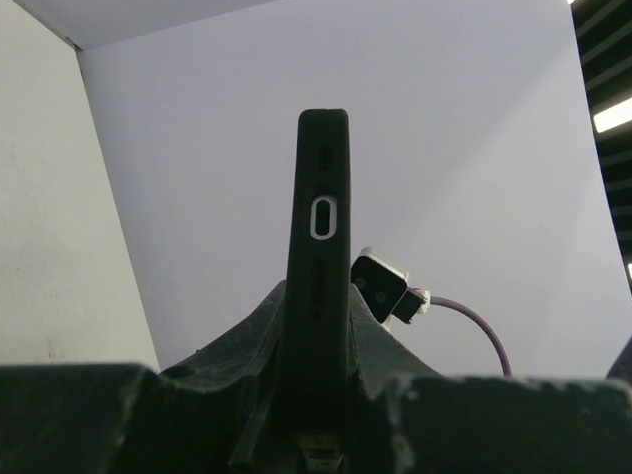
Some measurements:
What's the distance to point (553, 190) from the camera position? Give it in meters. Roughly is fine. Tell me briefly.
The camera is separated from point (553, 190) by 0.84m.
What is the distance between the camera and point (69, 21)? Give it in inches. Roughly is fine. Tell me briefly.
In camera coordinates, point (69, 21) has a depth of 29in.
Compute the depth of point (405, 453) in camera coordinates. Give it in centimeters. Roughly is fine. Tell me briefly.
From where the picture was taken, point (405, 453) is about 3cm away.
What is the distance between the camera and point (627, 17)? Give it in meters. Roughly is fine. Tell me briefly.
In this image, the depth of point (627, 17) is roughly 1.94m.
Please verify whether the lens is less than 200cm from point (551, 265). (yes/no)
Yes.
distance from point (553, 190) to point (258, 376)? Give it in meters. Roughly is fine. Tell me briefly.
In the real scene, point (553, 190) and point (258, 376) are separated by 0.91m, point to point.
